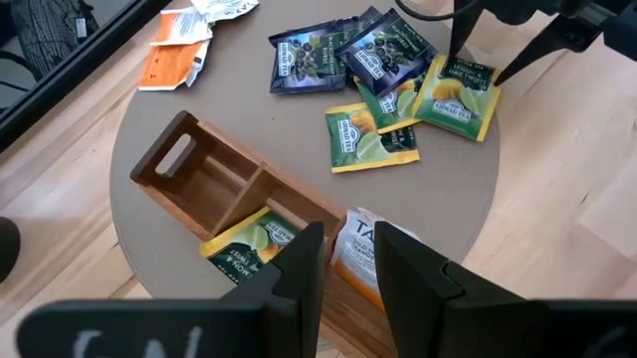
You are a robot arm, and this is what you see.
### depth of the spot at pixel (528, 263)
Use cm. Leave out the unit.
24.1

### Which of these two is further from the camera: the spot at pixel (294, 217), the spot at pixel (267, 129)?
spot at pixel (267, 129)

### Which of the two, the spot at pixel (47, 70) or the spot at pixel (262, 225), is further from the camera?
spot at pixel (47, 70)

